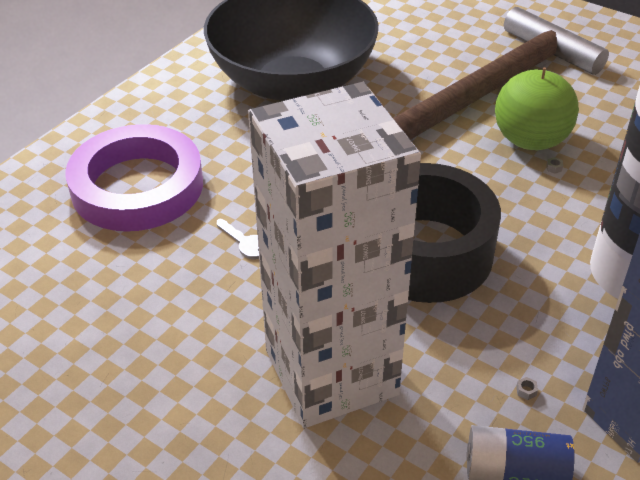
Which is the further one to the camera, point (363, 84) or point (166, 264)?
point (166, 264)

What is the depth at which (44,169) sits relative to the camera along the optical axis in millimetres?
793

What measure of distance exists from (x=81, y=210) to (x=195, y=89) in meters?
0.198

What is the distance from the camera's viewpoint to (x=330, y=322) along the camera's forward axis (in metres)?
0.535

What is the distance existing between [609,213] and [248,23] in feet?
1.400

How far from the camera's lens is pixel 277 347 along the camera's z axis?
0.604 meters

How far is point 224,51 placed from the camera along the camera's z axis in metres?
0.879

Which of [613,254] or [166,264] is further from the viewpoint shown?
[166,264]

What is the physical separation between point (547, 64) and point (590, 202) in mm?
207

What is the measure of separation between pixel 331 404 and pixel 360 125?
198 mm

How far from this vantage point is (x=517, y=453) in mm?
547

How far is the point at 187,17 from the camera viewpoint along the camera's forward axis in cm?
273.0

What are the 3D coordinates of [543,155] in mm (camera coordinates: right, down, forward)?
(197, -75, 803)

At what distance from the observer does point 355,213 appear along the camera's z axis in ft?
1.582

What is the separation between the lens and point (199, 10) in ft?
9.052

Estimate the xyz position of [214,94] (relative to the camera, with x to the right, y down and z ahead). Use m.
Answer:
(-0.101, -0.140, 0.873)

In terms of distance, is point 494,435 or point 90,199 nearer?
point 494,435
